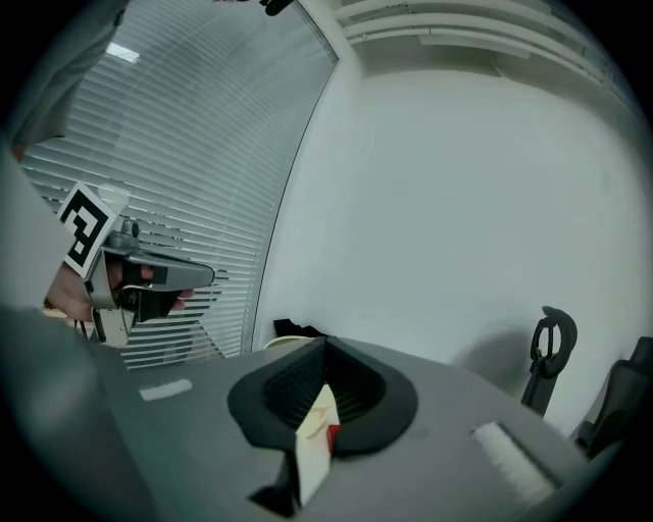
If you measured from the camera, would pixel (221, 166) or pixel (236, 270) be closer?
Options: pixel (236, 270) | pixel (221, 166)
pixel (221, 166)
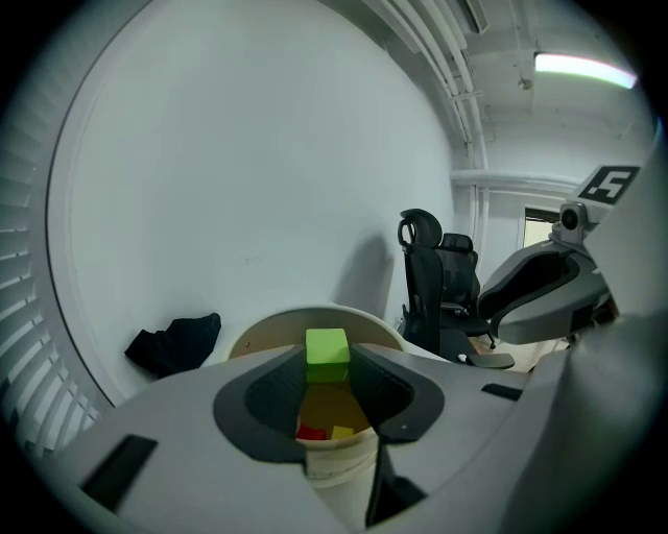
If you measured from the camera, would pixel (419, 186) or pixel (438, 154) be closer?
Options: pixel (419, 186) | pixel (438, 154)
pixel (419, 186)
